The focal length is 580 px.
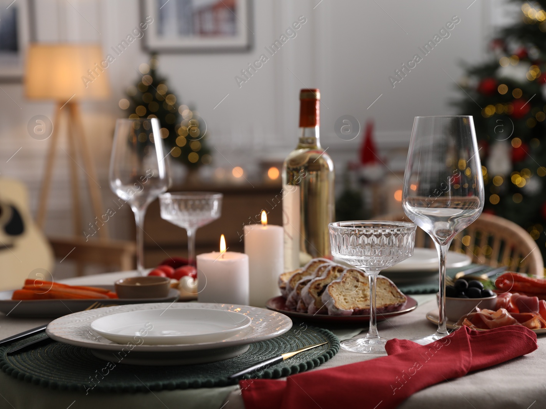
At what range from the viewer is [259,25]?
3843mm

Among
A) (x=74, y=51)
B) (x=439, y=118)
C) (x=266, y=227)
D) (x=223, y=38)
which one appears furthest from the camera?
(x=223, y=38)

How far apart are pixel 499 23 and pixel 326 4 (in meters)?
1.19

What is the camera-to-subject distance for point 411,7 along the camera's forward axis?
12.9ft

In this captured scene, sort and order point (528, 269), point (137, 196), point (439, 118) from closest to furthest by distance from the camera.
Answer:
point (439, 118) < point (137, 196) < point (528, 269)

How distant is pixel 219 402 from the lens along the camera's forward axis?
0.62 m

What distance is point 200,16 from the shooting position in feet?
12.4

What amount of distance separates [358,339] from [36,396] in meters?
0.43

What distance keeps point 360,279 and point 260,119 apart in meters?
3.03

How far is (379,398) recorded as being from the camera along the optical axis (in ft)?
2.02

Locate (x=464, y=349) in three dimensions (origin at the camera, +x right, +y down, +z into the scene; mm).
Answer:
(236, 180, 722)

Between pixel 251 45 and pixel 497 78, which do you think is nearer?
pixel 497 78

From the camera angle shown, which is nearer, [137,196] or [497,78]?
[137,196]

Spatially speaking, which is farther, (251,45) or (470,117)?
(251,45)

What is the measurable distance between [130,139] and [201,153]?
7.33 ft

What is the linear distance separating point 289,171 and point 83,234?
280 cm

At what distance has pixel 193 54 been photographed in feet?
12.5

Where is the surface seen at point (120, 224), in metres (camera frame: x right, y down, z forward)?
(-0.99, 0.13, 3.77)

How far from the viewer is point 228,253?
1048 mm

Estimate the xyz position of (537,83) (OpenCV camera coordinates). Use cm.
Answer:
(143, -65, 316)

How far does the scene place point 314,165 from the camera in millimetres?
1146

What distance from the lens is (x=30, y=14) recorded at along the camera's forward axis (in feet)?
11.7

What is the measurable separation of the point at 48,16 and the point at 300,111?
302 cm
